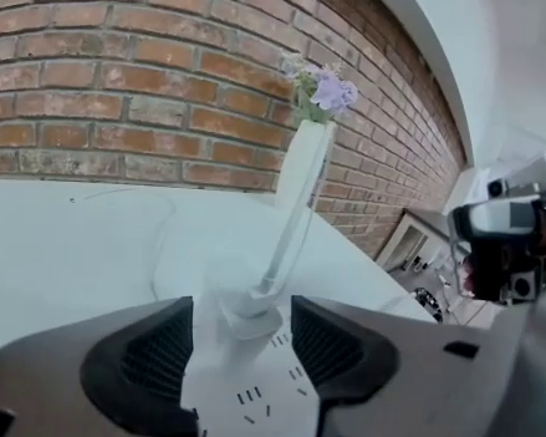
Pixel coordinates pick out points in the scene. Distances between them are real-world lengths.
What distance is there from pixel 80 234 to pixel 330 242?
438mm

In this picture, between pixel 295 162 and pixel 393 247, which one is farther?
pixel 393 247

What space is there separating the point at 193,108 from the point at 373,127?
612 mm

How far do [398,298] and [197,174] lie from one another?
1.549ft

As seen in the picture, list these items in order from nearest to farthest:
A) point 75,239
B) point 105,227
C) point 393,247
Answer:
point 75,239 < point 105,227 < point 393,247

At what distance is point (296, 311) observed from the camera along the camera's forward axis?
0.308 ft

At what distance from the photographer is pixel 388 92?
563 millimetres

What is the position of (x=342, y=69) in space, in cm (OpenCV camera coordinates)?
(20.9, -40.9, 43.0)

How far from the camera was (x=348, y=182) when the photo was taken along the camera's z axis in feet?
2.26

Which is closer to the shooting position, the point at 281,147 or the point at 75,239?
the point at 75,239

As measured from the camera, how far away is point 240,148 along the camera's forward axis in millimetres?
415

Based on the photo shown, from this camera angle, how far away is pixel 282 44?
32.7 cm

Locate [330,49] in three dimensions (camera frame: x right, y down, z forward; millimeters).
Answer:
(167, -436, 382)

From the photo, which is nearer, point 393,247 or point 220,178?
point 220,178

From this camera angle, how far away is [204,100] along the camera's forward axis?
319 mm

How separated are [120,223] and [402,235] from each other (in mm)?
1444

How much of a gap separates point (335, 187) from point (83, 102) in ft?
2.41

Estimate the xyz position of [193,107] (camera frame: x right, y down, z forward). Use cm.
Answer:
(-15.5, -22.3, 31.7)

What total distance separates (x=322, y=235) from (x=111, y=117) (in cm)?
49.6

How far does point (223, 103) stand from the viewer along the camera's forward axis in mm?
342

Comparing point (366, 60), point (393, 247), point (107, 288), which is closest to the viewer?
point (107, 288)

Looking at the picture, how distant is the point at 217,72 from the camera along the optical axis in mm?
302

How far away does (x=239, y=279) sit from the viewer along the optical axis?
0.23 m
